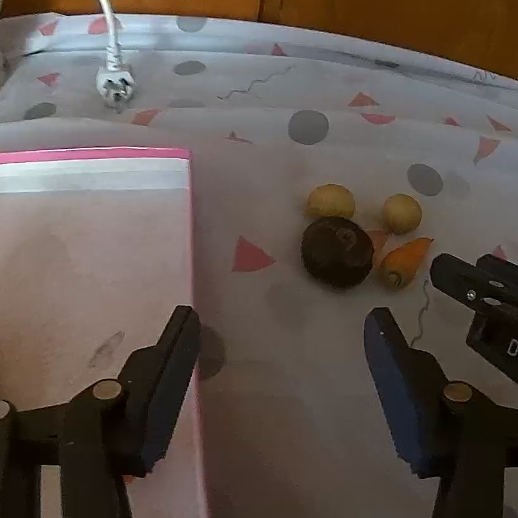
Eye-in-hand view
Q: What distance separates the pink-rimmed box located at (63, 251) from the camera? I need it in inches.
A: 7.6in
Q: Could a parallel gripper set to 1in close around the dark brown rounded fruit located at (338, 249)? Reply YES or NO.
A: NO
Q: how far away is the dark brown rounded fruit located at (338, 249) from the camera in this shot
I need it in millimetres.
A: 207mm
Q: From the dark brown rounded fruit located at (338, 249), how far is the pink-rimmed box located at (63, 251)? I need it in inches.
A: 6.0in
